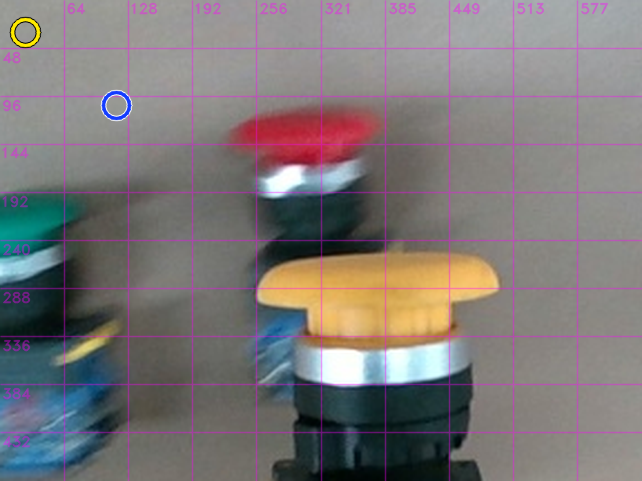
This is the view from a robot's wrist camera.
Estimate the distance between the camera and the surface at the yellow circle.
264 mm.
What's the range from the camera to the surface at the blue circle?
266 mm.
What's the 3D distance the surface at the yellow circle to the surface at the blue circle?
32 mm.
